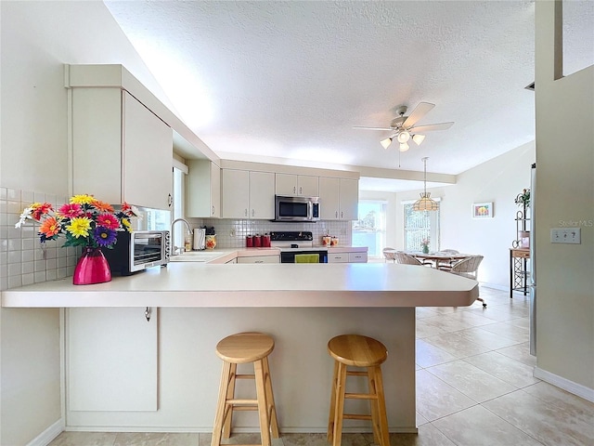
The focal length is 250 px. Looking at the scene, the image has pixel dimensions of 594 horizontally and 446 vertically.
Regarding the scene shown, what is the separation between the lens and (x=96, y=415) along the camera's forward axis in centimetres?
148

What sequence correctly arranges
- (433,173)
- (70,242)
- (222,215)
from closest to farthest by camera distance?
(70,242)
(222,215)
(433,173)

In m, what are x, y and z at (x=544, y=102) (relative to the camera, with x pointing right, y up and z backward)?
(1.94, 0.94, -1.99)

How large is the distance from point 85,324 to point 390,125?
3.73 meters

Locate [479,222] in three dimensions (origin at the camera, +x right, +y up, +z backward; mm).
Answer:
(3931, 10, -5465)

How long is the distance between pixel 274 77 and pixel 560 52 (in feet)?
7.56

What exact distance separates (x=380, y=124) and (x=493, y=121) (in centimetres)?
180

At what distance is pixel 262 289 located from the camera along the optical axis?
1093 millimetres

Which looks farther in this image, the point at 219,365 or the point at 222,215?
the point at 222,215

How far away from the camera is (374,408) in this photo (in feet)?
4.60

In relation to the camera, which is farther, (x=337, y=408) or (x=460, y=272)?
(x=460, y=272)

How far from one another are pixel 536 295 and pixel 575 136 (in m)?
1.24

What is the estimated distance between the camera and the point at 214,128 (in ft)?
11.2

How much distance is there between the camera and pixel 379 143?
421cm

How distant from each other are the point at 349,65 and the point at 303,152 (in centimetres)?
208

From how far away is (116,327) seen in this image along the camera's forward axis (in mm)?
1465

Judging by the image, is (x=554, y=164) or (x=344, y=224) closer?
(x=554, y=164)

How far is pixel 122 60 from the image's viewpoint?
190 cm

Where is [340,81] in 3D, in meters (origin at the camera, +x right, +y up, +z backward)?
(0.45, 1.46, -2.62)

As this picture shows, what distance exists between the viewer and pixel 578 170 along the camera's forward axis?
5.96ft

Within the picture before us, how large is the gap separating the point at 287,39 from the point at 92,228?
1982 mm

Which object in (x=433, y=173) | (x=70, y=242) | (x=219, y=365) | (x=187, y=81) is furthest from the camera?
(x=433, y=173)

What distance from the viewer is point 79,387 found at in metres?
1.47
